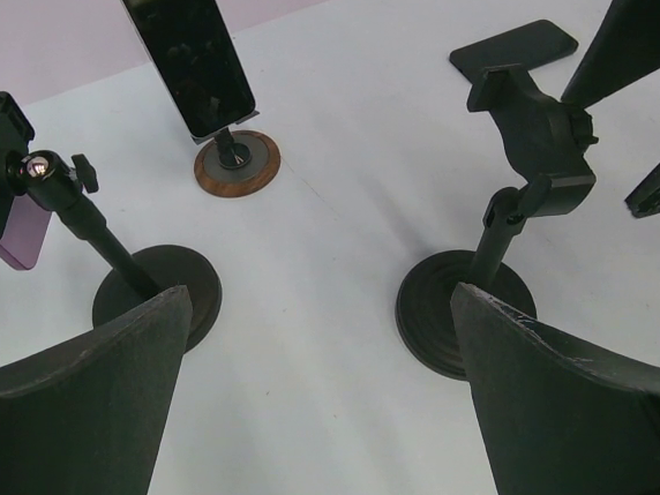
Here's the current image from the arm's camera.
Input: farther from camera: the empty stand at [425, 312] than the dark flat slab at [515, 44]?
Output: No.
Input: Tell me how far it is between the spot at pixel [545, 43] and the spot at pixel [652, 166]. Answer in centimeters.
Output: Around 21 centimeters.
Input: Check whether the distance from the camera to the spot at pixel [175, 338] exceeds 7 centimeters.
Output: Yes.
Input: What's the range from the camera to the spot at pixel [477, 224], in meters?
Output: Around 0.42 meters.
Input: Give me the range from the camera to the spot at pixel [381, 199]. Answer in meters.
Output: Around 0.45 meters.
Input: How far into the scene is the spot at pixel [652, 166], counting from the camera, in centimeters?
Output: Around 44 centimeters.
